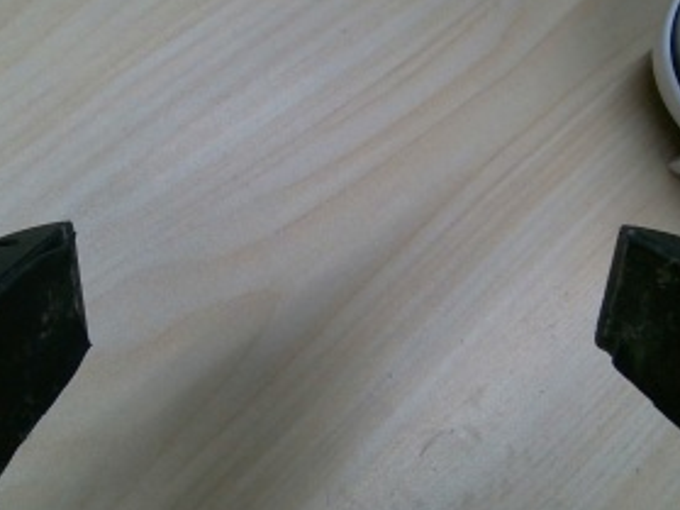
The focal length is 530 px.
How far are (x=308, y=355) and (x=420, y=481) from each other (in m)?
0.046

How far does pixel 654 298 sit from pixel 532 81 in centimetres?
11.9

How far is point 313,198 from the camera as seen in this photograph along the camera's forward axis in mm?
157

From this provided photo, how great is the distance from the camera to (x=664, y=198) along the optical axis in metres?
0.184

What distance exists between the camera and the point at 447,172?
16.9 cm

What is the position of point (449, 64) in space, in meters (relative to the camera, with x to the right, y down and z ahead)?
(0.036, -0.064, 0.178)

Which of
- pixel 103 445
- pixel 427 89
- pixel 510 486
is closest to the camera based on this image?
pixel 103 445

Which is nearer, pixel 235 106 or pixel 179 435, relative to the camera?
pixel 179 435

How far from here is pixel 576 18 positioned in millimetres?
194

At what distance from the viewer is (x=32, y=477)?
12.6 centimetres

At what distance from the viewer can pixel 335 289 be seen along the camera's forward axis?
6.01 inches

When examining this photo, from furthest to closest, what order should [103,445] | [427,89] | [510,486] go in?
1. [427,89]
2. [510,486]
3. [103,445]

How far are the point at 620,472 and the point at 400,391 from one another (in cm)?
6.9

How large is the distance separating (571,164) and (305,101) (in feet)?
0.296

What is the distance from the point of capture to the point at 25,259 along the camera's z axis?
0.072 meters

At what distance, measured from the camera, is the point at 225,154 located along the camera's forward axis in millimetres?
154

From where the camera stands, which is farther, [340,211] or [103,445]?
[340,211]

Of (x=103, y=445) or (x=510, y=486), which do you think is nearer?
(x=103, y=445)

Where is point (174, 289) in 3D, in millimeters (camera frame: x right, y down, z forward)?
(-46, 9, 143)

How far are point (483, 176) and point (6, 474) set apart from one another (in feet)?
0.514

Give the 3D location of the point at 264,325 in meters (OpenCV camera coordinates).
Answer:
(-0.021, 0.020, 0.146)

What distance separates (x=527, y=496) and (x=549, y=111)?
0.397 feet

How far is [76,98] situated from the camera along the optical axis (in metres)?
0.148
